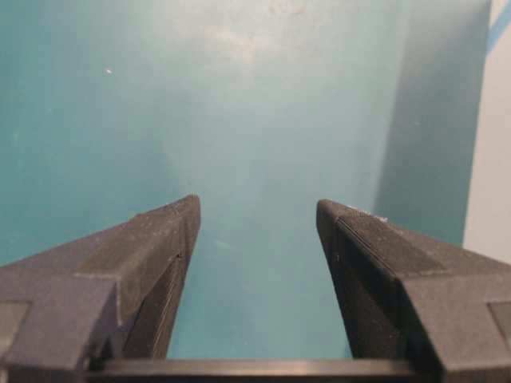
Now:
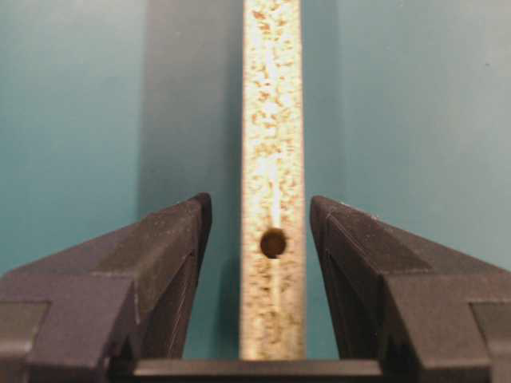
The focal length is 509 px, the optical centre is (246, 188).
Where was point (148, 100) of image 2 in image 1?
[387, 169]
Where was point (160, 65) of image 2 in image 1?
[400, 144]
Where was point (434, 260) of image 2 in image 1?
on the gripper
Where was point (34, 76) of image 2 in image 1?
[297, 126]
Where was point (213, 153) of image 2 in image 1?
[434, 224]
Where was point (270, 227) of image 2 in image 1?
out of view
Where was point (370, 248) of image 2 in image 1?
on the gripper
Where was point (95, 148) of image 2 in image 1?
[338, 195]
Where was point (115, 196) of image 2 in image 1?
hidden
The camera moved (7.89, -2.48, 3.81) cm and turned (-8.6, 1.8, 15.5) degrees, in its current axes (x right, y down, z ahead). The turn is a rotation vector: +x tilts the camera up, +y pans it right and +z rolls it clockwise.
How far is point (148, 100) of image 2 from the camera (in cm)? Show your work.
Match in image 1: (387, 169)
Lens distortion: small
With the camera's turn undone = (387, 169) rotated by (8.6, -1.8, -15.5) degrees = (352, 57)
Disparity in x = 352 − 148 = 204 px
Pixels from centre = 352 − 246 = 106 px
Depth = (focal length × move right − pixels from centre × move ahead) ÷ disparity = (509 × 7.89 − 106 × 3.81) ÷ 204 = (4016.01 − 403.86) ÷ 204 = 3612.15 ÷ 204 = 17.7 cm
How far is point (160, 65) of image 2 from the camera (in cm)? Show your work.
Match in image 1: (400, 144)
Lens distortion: small
With the camera's turn undone = (400, 144) rotated by (8.6, -1.8, -15.5) degrees = (359, 28)
Disparity in x = 359 − 160 = 199 px
Pixels from centre = 359 − 246 = 113 px
Depth = (focal length × move right − pixels from centre × move ahead) ÷ disparity = (509 × 7.89 − 113 × 3.81) ÷ 199 = (4016.01 − 430.53) ÷ 199 = 3585.48 ÷ 199 = 18.0 cm
